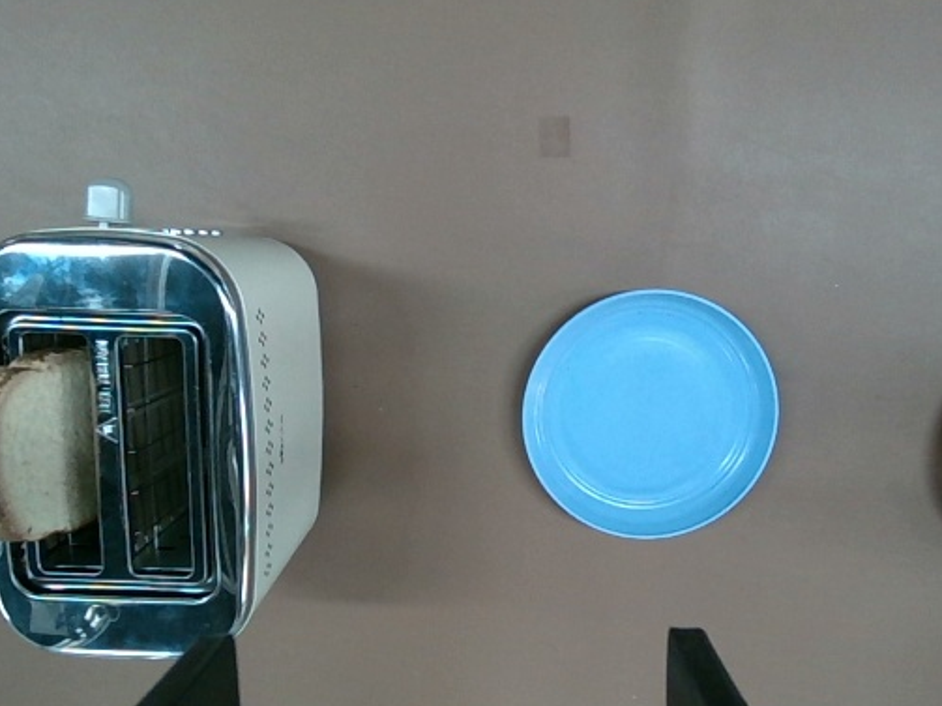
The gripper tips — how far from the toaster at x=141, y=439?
12.6in
